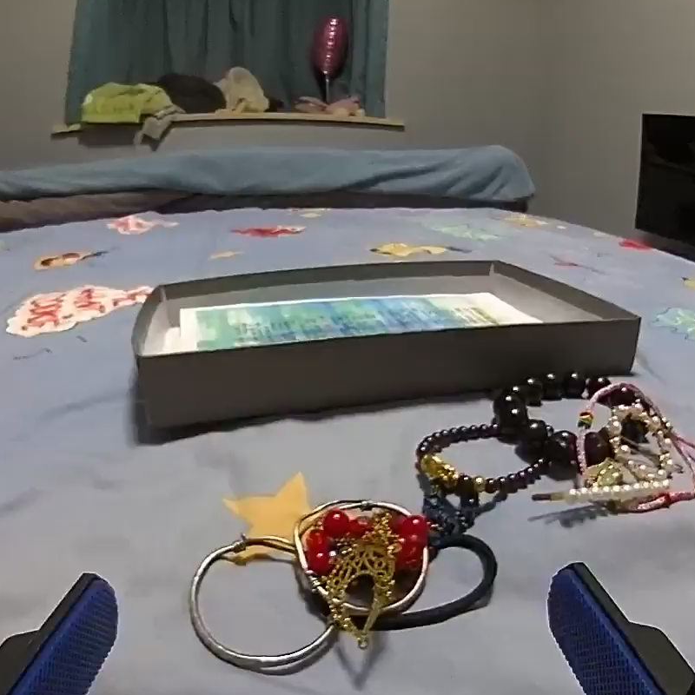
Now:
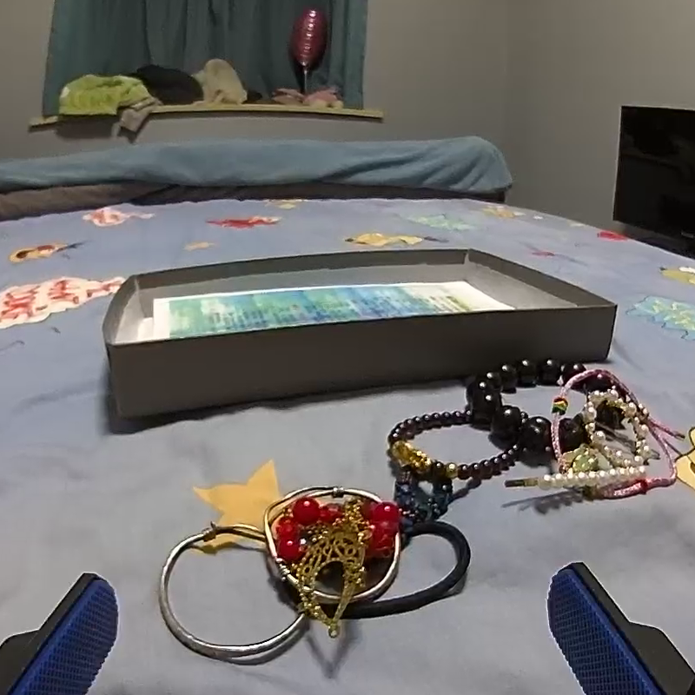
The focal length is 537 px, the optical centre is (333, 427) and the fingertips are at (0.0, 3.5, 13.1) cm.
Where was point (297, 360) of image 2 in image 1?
[325, 372]
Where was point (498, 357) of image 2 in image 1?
[524, 370]
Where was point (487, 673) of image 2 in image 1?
[513, 684]
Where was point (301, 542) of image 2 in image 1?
[331, 554]
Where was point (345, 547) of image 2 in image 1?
[375, 560]
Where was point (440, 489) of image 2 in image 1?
[468, 502]
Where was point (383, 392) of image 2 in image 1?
[411, 405]
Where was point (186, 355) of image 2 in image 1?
[214, 367]
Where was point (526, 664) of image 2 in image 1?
[549, 675]
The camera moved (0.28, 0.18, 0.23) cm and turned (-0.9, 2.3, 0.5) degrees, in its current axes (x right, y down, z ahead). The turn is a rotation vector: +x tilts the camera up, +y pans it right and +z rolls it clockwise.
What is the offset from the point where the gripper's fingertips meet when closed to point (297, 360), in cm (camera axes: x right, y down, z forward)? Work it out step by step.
Match in image 1: (325, 372)
Lens distortion: small
Corrected for the turn = (325, 372) rotated by (0.9, -2.3, -0.5) degrees = (303, 364)
Shift in x = 303 - 297 = 6 px, too small to triangulate
Depth ≈ 24.7 cm
Right of the camera = (x - centre x) · depth / focal length = (297 - 333) · 24.7 / 537 = -1.7 cm
Down from the camera = (y - centre y) · depth / focal length = (360 - 427) · 24.7 / 537 = -3.1 cm
From the fingertips = (right, down, depth) - fingertips = (-1.7, -3.1, 24.7) - (0.0, 3.5, 13.1) = (-1.7, -6.6, 11.6) cm
Between the fingers? no
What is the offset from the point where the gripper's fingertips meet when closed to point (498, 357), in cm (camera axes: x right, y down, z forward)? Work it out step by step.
Match in image 1: (524, 370)
Lens distortion: small
Corrected for the turn = (524, 370) rotated by (0.9, -2.3, -0.5) degrees = (500, 361)
Shift in y = 361 - 357 = 4 px, too small to triangulate
Depth ≈ 28.1 cm
Right of the camera ≈ 9.0 cm
Down from the camera ≈ -3.8 cm
From the fingertips = (right, down, depth) - fingertips = (9.0, -3.8, 28.1) - (0.0, 3.5, 13.1) = (9.0, -7.3, 15.0) cm
Between the fingers? no
